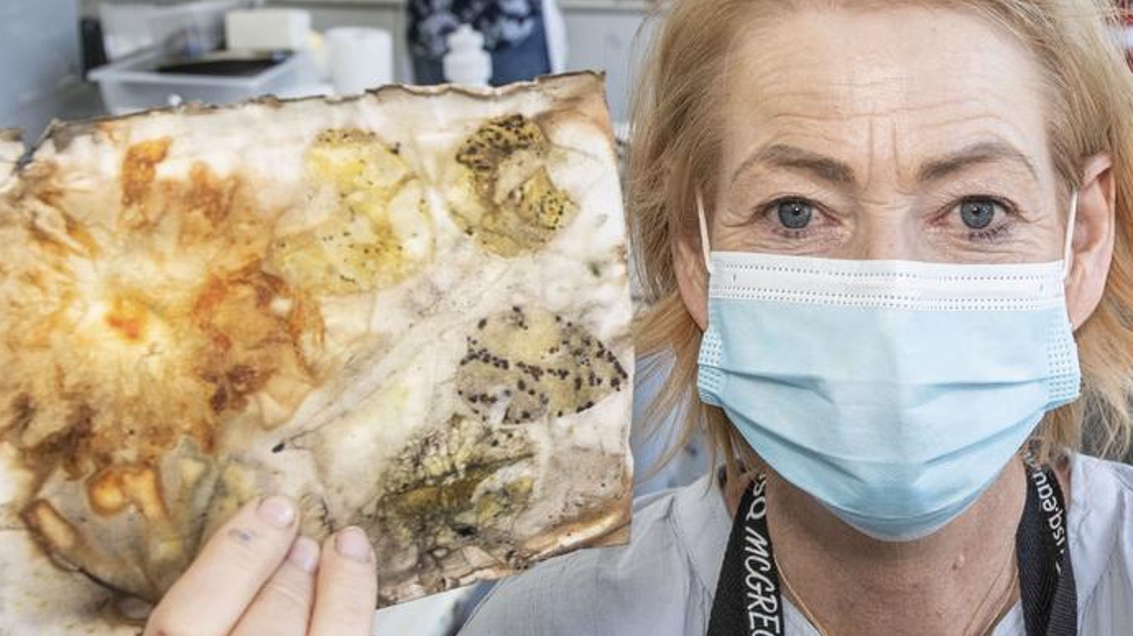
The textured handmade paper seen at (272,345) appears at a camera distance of 79.1cm.
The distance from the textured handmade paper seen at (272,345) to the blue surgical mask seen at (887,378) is 19.7cm.
